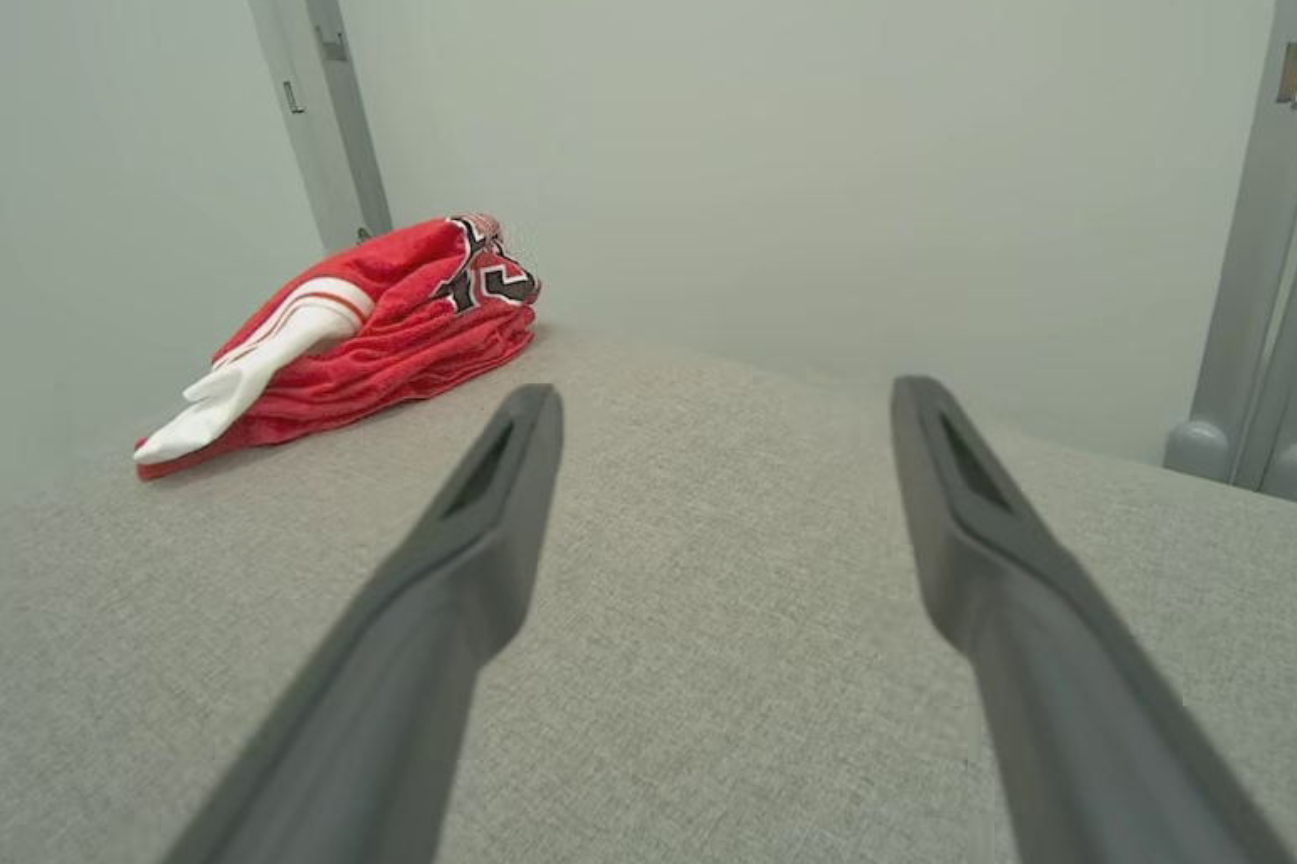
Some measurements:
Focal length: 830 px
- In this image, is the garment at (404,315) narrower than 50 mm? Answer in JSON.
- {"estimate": false}
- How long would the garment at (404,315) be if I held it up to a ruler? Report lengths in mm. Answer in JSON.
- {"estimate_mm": 187}
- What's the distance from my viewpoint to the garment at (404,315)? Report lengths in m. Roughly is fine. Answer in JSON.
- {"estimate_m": 0.44}
